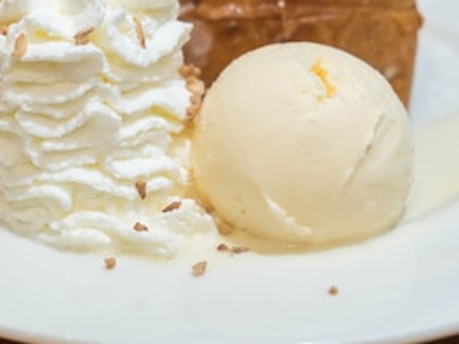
* **the whipped cream swirl camera range:** 513 mm
* **3D distance between the whipped cream swirl seen at [79, 103] and the vanilla ice cream scoop seen at [303, 146]:** 54 mm
* **the point at [228, 216] depth:** 515 mm
* **the vanilla ice cream scoop seen at [303, 146] camera distance:** 506 mm
* **measured distance the point at [228, 216] to the point at [40, 330]:** 68 mm
* **real distance the point at [325, 218] to the point at [411, 263]:** 23 mm
* **the point at [325, 218] depth value:** 504 mm
* **the point at [40, 330] observed depth:** 467 mm
